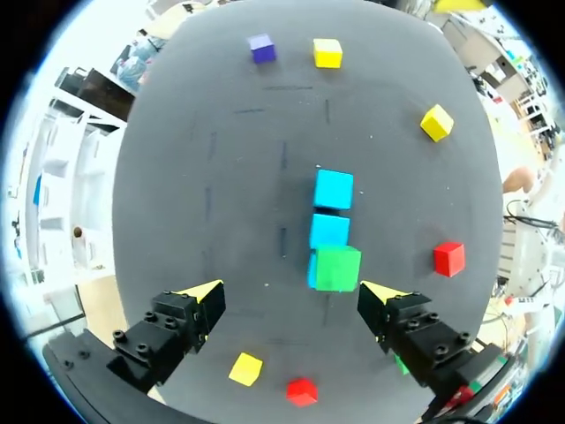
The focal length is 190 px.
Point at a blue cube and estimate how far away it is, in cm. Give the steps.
Location: (334, 185)
Opposite edges: (332, 207), (336, 171)
Span in the image = sqrt((336 - 332)**2 + (207 - 171)**2) = 36 px
True span ~ 3.1 cm
Distance = focal length * true span / span in the image = 190 * 3.1 / 36 = 16.4 cm
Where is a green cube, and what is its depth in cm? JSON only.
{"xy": [338, 262], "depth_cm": 12.4}
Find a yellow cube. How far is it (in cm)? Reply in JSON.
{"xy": [330, 61], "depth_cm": 17.0}
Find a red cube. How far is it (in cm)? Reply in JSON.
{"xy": [448, 253], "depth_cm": 14.4}
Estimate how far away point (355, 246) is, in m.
0.179
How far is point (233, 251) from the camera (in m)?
0.188
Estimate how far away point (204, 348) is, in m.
0.190
